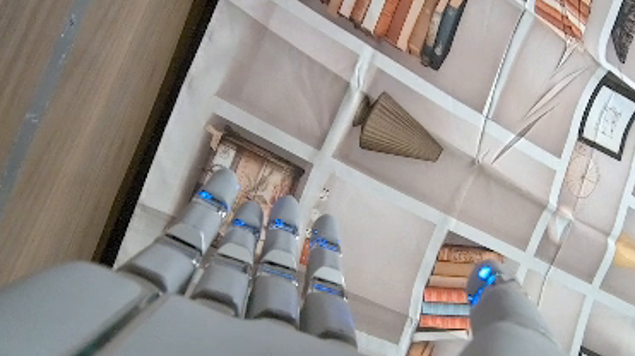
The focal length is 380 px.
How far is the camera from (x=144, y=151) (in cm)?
49.0

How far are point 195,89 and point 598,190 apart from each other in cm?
62.2

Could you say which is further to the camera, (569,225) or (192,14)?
(569,225)

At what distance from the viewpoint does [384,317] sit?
0.508m

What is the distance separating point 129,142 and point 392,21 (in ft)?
1.190

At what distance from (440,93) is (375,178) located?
0.483ft

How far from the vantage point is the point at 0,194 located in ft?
0.837

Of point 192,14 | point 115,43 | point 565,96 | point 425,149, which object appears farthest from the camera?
point 565,96

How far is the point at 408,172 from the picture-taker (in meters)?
0.540

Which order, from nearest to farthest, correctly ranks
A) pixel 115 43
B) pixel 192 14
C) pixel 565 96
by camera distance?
pixel 115 43, pixel 192 14, pixel 565 96

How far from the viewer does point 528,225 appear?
0.564m

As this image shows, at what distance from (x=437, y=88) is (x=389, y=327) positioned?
0.321 metres

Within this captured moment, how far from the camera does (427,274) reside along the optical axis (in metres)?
0.535

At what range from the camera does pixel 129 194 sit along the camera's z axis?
0.486 meters

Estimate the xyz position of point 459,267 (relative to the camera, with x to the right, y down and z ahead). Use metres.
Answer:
(0.216, 0.126, 0.546)

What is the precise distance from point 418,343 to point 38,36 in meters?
0.500

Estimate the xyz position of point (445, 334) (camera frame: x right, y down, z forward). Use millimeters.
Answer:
(190, 213, 523)

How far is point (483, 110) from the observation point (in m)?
0.557

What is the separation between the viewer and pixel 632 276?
0.593 m

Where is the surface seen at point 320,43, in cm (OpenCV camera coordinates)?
(0.7, -15.6, 51.0)

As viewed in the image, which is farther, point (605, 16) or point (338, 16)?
point (605, 16)

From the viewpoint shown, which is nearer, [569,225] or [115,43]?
[115,43]

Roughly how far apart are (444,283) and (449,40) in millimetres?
325
